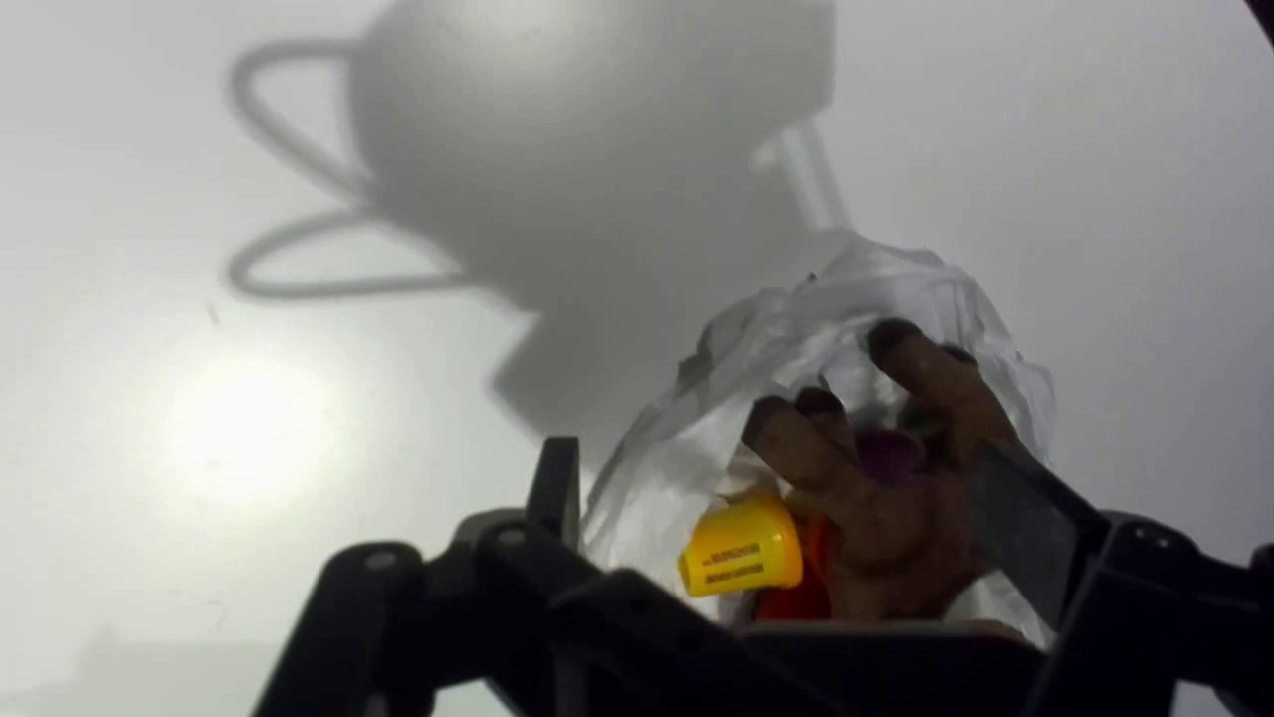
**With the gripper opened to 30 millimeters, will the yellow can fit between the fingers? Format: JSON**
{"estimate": false}

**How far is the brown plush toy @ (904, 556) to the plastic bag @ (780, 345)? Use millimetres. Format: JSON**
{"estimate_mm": 99}

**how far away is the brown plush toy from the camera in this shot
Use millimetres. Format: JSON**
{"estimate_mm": 278}

